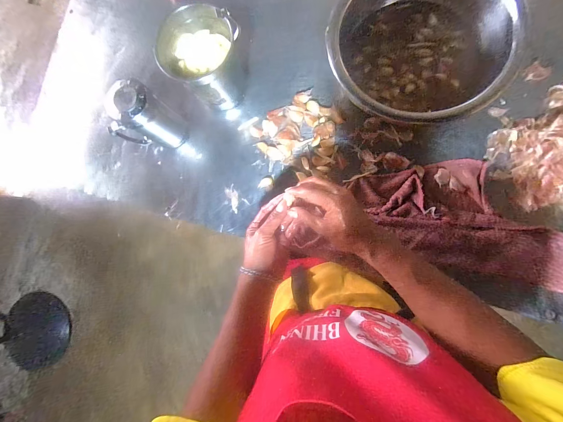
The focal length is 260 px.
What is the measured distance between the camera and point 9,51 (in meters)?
1.600

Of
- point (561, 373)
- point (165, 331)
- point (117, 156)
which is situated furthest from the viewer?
point (165, 331)

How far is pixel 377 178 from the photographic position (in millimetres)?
485

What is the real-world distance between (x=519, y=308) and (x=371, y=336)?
13.73 inches

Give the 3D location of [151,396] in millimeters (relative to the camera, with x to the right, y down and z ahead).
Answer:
(-651, 932, 1282)

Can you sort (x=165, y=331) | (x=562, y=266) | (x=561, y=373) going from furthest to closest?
1. (x=165, y=331)
2. (x=562, y=266)
3. (x=561, y=373)

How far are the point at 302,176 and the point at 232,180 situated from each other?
14.6cm

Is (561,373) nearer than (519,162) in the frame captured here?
Yes

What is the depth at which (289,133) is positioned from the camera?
0.513m

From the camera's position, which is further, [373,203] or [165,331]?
[165,331]

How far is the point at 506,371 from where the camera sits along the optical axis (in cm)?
26.7

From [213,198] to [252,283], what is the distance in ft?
0.757

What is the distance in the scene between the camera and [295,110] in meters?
0.508

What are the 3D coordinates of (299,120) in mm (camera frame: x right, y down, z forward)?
(35, -180, 510)

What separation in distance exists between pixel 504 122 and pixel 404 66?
21.1cm

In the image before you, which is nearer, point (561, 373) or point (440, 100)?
point (561, 373)

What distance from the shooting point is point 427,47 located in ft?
1.561

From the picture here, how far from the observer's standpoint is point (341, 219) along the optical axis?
34.5cm

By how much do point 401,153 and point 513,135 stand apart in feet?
0.622

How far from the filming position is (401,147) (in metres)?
0.487

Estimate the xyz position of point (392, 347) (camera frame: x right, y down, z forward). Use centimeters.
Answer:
(11.7, 14.3, 26.9)

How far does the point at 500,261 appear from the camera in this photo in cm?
44.5

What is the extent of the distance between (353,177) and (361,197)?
0.043 meters
